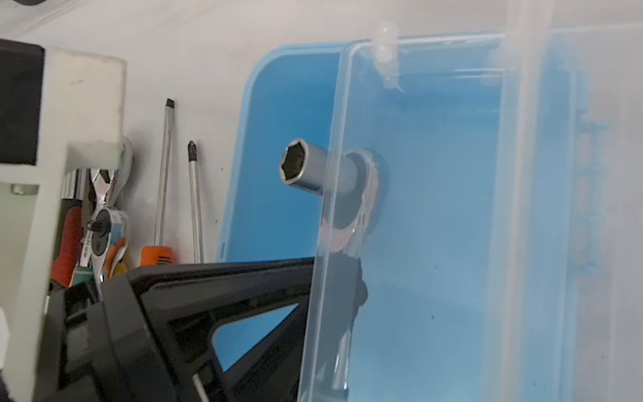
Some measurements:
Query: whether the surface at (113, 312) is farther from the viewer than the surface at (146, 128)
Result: No
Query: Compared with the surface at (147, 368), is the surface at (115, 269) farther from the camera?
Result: Yes
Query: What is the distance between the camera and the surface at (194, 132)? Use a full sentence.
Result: The estimated depth of the surface at (194, 132) from the camera is 36.5 cm.
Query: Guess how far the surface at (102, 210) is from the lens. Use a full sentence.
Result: The range from the camera to the surface at (102, 210) is 36.3 cm.
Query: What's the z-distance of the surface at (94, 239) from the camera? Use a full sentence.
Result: From where the picture was taken, the surface at (94, 239) is about 36.3 cm away.
